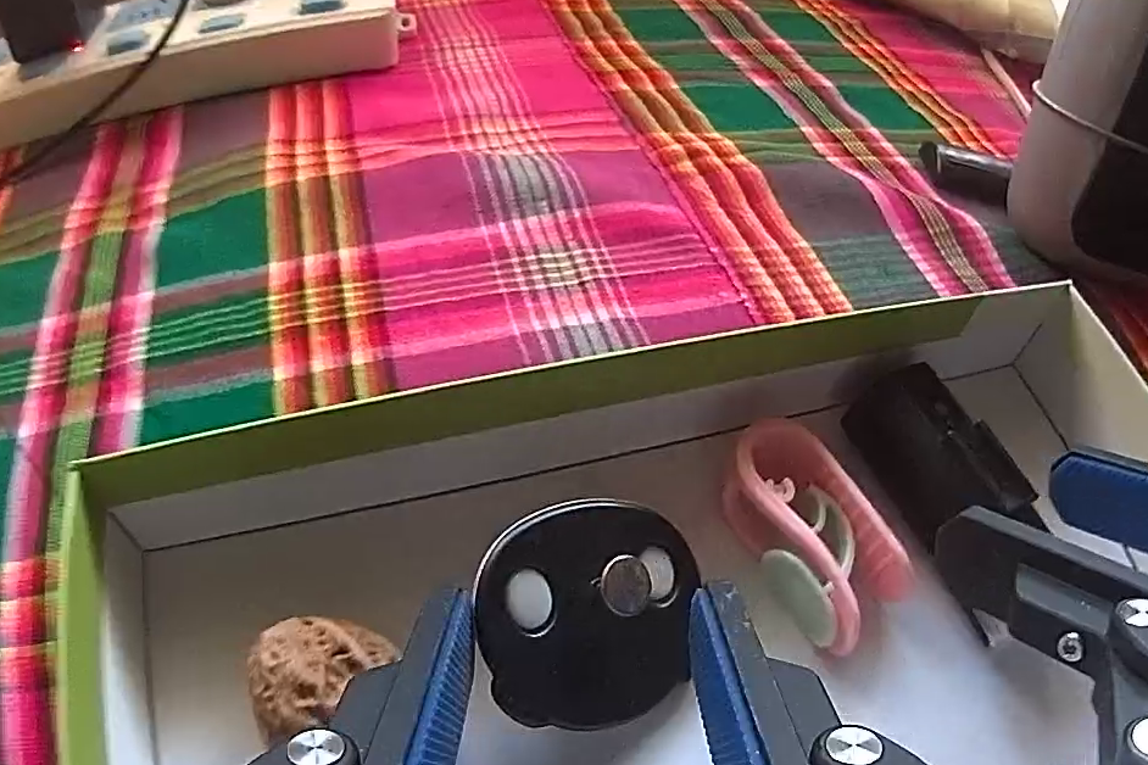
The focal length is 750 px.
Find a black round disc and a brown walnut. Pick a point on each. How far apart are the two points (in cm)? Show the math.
Black round disc: at (586, 615), depth ≈ 12.4 cm
Brown walnut: at (312, 676), depth ≈ 10.9 cm
Difference in the image plane ≈ 4.4 cm
Depth difference = 12.4 - 10.9 = 1.5 cm
Straight-line distance = sqrt(difference in the image plane^2 + depth difference^2) = sqrt(4.4^2 + 1.5^2) = 4.6 cm
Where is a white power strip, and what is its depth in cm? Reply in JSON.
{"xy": [265, 46], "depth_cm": 24.7}
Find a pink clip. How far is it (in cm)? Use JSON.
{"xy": [806, 548], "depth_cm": 14.1}
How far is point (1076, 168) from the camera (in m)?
0.20
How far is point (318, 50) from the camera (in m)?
0.26
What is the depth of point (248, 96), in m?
0.25
